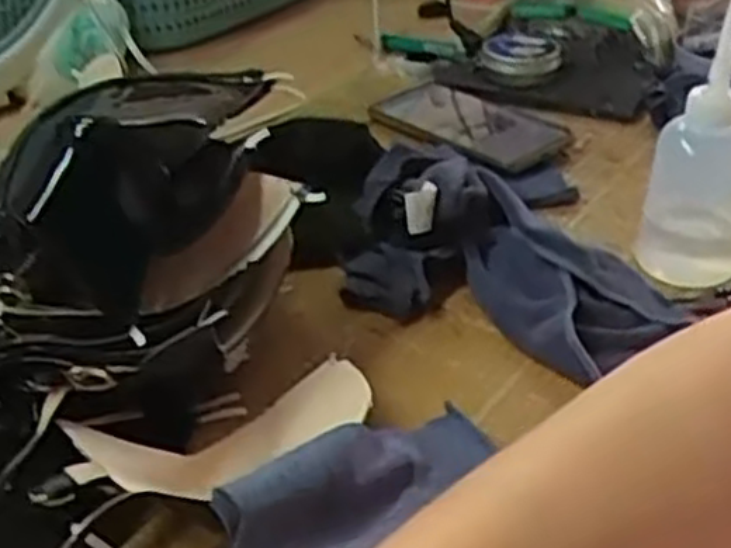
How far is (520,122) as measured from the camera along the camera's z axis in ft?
2.55

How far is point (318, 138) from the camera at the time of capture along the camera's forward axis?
2.235 feet

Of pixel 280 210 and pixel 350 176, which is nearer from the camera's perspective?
pixel 280 210

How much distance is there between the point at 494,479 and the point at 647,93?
0.61m

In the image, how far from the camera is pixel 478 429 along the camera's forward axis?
49.9 centimetres

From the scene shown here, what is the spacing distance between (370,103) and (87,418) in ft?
1.52

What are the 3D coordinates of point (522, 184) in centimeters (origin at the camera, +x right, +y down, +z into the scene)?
(11.5, -6.5, 71.1)

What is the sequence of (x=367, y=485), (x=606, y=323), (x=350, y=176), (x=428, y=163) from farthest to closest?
(x=350, y=176)
(x=428, y=163)
(x=606, y=323)
(x=367, y=485)

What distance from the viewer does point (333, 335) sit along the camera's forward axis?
56.4 centimetres

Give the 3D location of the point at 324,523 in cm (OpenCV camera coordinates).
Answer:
(-1.8, 10.8, 42.5)

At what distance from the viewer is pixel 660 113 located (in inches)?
30.64

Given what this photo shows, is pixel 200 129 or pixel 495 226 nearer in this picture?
pixel 200 129

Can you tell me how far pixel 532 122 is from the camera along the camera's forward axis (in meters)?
0.78

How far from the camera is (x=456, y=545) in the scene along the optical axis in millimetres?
253

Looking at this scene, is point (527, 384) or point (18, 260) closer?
point (18, 260)

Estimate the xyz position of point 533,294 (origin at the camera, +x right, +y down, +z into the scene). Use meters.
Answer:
(0.100, 0.012, 0.576)

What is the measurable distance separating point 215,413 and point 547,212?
28.0cm

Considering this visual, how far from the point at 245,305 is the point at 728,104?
30.1 cm

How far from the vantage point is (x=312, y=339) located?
56.2cm

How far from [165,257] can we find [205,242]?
0.02m

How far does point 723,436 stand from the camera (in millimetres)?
258

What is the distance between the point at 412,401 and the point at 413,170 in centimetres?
16.7

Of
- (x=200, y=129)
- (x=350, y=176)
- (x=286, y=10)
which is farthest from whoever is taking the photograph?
(x=286, y=10)
